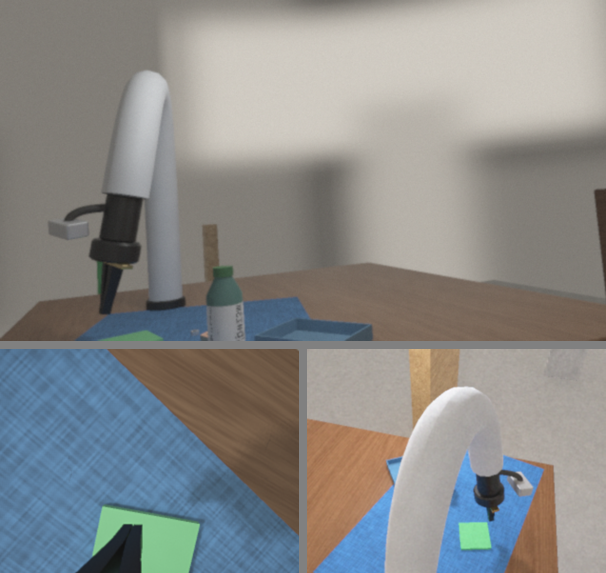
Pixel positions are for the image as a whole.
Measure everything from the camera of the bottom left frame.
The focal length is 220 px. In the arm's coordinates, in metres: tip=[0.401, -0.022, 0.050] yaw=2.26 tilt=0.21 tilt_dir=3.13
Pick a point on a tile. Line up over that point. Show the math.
Tile: at (158, 553)
Where the gripper would land: (138, 510)
Error right in the image ≈ 0.018 m
Error up in the image ≈ -0.036 m
Image right, in the arm's axes = (cos(yaw), sin(yaw)) = (cos(2.26), sin(2.26)) = (-0.636, 0.772)
Image up, in the arm's axes = (-sin(yaw), cos(yaw)) = (-0.772, -0.636)
Move = error right × image right + error up × image up = 0.018 × (-0.636, 0.772) + (-0.036) × (-0.772, -0.636) = (0.016, 0.037) m
Target = tip + move = (0.401, -0.022) + (0.016, 0.037) = (0.417, 0.015) m
Length of the move = √(0.016² + 0.037²) = 0.040 m
Already lined up (within 0.02 m)? 0.040 ≥ 0.02, so no
